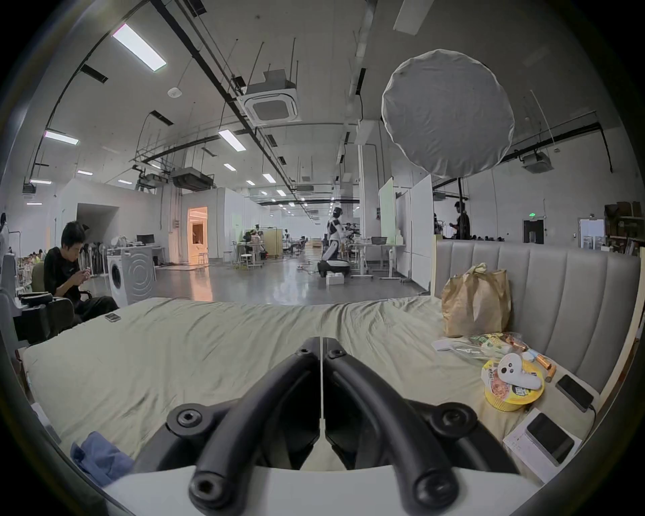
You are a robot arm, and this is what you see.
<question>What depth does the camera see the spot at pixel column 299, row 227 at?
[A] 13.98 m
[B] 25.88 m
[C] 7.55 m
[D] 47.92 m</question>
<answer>C</answer>
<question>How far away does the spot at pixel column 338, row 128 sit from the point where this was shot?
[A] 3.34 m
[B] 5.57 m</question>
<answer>B</answer>
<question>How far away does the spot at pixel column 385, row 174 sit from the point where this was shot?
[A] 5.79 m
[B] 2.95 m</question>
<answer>A</answer>
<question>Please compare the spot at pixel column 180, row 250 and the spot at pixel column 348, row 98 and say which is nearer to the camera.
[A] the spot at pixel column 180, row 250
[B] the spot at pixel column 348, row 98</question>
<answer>B</answer>
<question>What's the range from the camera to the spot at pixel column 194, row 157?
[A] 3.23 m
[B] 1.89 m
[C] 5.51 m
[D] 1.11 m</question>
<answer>C</answer>
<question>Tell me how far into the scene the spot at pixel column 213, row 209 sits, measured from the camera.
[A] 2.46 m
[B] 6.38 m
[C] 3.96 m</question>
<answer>B</answer>
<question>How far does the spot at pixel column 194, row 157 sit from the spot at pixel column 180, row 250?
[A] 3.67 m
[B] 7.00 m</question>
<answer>A</answer>
